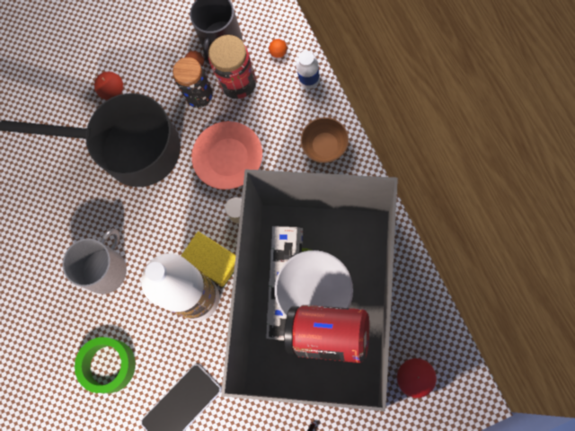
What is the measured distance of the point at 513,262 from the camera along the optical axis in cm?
218.4

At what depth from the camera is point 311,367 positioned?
4.447 ft

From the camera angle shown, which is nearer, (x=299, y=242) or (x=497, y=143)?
(x=299, y=242)

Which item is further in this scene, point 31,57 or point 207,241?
point 31,57

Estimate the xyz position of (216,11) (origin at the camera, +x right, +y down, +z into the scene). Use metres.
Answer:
(-0.148, -0.428, 1.508)

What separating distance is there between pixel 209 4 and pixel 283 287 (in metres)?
0.617

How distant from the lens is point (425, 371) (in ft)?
4.192

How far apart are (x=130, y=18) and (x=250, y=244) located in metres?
0.619

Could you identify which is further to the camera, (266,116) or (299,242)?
(266,116)

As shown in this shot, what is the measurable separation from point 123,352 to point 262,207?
38.6cm

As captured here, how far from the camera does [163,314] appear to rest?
140.9cm

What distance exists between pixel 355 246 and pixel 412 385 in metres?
0.288

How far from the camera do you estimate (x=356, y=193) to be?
1.304 m

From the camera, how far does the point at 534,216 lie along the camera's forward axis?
221.2 centimetres

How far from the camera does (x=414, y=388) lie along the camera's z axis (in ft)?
4.177

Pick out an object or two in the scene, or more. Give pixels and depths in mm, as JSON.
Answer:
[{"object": "sponge", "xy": [210, 259], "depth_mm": 1389}]

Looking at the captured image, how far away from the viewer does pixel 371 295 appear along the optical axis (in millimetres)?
1378

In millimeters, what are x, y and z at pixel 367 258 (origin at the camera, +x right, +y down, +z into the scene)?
(156, 83, 1396)
